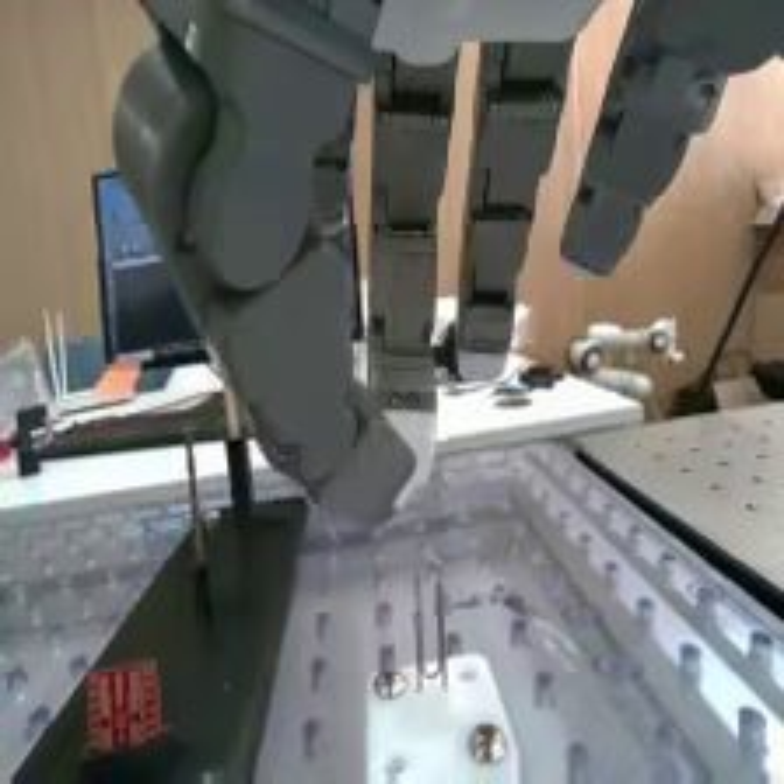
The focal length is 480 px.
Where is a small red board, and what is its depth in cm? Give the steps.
Pixel: (124, 705)
Endpoints: (89, 708), (159, 708)
Size in pixels = 159 - 89 = 70 px
Real size ≈ 1.9 cm
Depth = focal length * real size / size in pixels = 480 * 1.9 / 70 = 13.0 cm
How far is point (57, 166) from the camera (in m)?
2.494
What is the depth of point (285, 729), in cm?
15.0
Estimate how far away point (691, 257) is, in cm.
273.2
